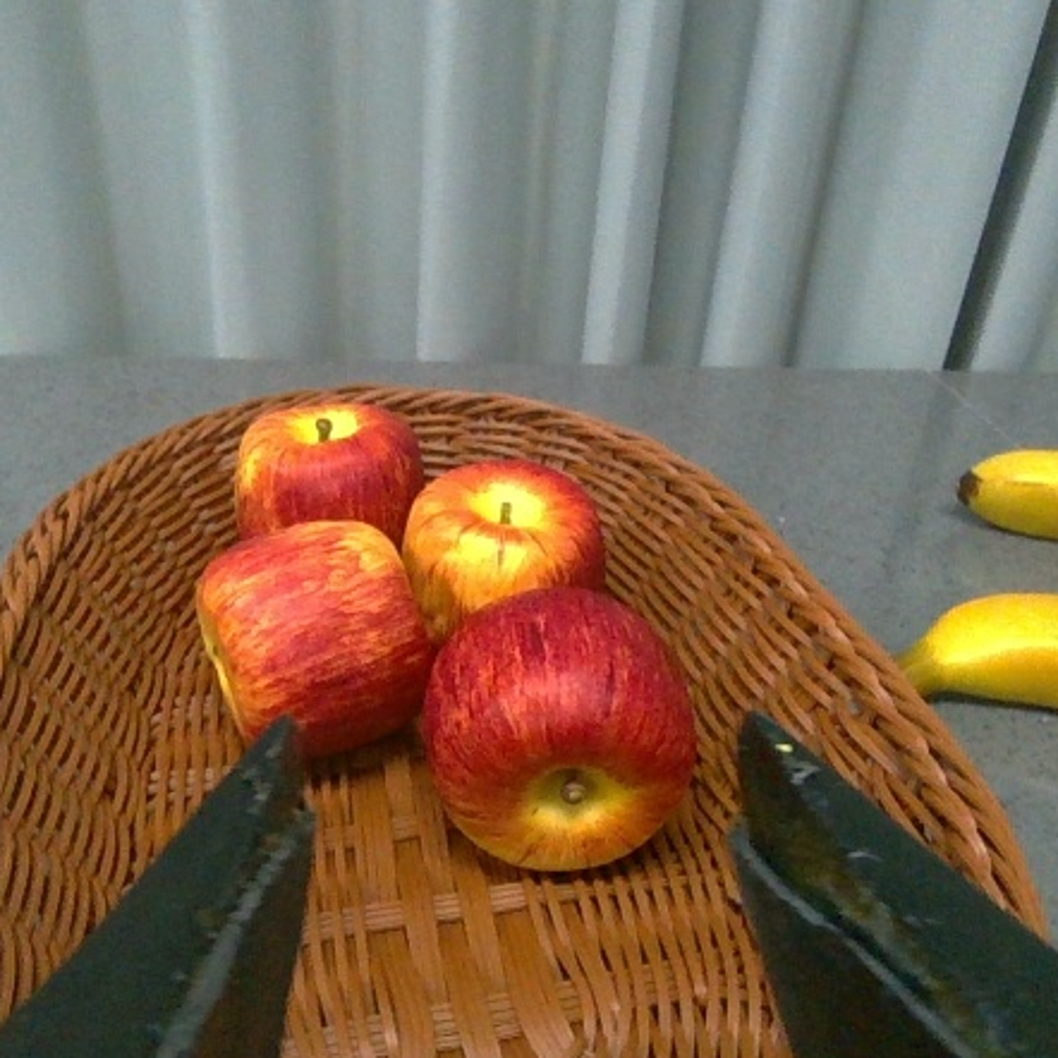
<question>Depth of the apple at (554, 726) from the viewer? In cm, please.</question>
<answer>22.0 cm.</answer>
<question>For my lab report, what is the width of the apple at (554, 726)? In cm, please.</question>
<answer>6.5 cm.</answer>
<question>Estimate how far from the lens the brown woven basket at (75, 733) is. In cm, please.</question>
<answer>26.8 cm.</answer>
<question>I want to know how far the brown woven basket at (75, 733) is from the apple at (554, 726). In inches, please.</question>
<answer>5.4 in.</answer>
